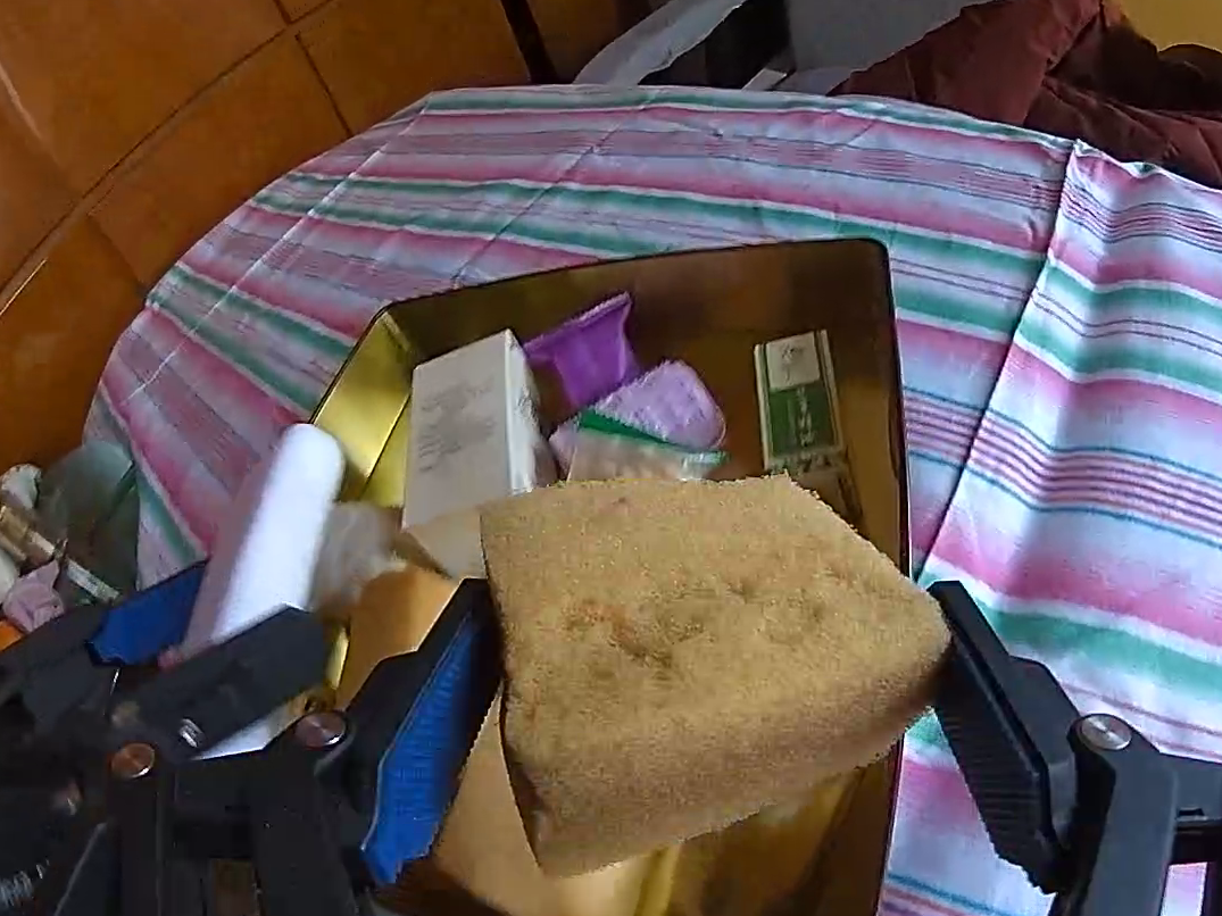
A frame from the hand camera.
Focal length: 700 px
Operator: Is it false that the yellow sponge is closer to the camera than the purple packet at (587, 346)?
Robot: no
Operator: With sorted(objs, key=lambda o: -o.x), would the green box at (796, 401) appear before or after a detection at the image's centre column?
Robot: before
Operator: Pushing the green box at (796, 401) rightward: does that bring it nearer the image centre?
Robot: no
Operator: If someone said the purple packet at (587, 346) is nearer the camera than the yellow sponge, would they be right or wrong?
Robot: wrong
